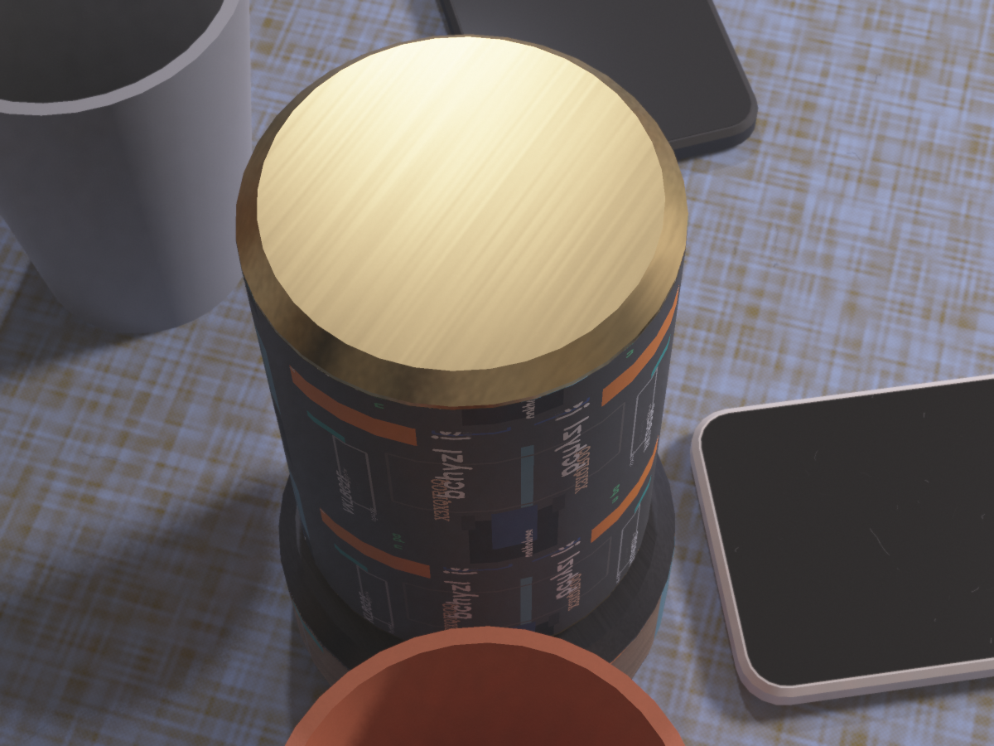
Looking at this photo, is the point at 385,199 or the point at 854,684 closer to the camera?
the point at 385,199

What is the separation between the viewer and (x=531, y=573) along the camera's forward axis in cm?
34.0

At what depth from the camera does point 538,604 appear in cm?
35.5

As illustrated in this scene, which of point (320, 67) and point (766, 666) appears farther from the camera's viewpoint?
point (320, 67)

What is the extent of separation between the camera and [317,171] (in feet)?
0.984

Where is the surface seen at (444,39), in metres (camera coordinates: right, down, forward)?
(-0.009, -0.057, 0.314)

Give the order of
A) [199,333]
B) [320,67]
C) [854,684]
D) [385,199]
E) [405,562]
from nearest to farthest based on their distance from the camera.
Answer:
1. [385,199]
2. [405,562]
3. [854,684]
4. [199,333]
5. [320,67]

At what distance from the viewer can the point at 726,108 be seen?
47.8 cm

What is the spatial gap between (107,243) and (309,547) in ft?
0.286

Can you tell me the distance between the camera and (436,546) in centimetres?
32.7

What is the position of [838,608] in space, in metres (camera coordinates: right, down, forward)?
(0.076, 0.052, 0.408)

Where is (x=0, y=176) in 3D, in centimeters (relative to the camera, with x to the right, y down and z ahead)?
(-10.6, -4.2, 39.2)

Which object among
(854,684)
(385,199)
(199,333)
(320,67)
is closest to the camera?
(385,199)

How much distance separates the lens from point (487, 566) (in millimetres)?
334

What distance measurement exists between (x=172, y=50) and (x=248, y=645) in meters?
0.144

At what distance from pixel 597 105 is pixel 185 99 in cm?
10.8

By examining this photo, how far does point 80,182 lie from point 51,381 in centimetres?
7.8

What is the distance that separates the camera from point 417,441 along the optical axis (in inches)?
11.55

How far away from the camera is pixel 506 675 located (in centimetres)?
32.2

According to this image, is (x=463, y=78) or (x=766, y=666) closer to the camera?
(x=463, y=78)

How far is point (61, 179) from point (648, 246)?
150mm

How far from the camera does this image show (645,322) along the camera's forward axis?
289mm

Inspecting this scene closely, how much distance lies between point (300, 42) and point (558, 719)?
0.781 ft
